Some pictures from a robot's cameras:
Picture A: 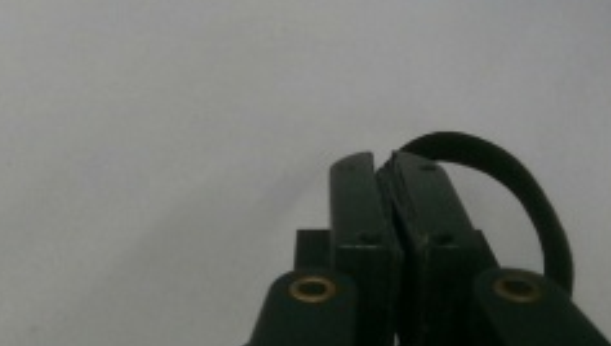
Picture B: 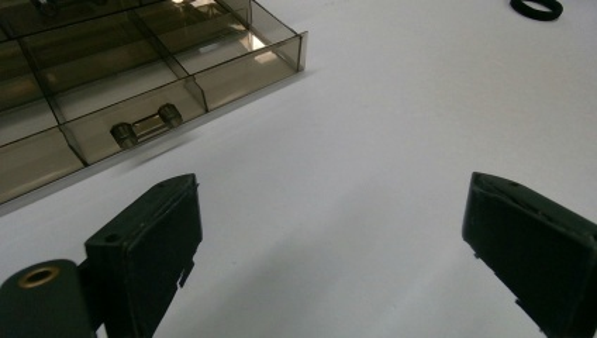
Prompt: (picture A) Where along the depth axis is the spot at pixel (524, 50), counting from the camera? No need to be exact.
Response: about 7 inches

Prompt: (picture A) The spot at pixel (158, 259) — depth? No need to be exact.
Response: about 6 inches

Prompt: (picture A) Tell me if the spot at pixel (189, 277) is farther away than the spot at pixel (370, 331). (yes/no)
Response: yes

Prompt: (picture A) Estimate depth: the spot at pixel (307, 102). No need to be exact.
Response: about 6 inches

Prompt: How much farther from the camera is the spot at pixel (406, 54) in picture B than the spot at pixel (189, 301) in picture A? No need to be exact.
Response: 4 inches

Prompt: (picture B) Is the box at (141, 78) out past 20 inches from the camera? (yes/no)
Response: no

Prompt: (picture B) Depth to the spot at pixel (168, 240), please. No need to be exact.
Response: about 3 inches

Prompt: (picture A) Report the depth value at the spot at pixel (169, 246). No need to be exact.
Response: about 6 inches

